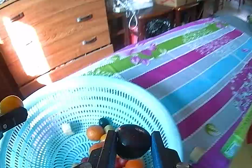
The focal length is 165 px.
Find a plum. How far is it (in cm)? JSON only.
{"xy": [133, 141], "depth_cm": 11.1}
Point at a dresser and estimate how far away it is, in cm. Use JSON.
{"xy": [59, 22], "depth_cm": 88.8}
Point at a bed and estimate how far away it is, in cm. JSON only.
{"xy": [214, 65], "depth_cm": 54.9}
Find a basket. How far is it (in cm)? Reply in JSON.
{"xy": [48, 103], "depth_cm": 33.3}
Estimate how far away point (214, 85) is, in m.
0.482
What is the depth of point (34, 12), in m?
0.751
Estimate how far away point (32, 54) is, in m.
0.891
